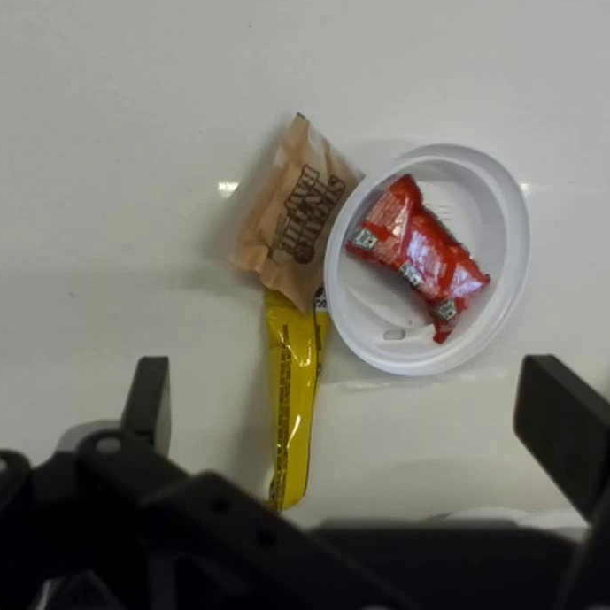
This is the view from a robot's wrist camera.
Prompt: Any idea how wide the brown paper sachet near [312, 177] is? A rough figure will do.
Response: 1 inch.

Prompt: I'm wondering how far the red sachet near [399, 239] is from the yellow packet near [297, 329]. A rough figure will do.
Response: 2 inches.

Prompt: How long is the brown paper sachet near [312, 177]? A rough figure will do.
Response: 2 inches.

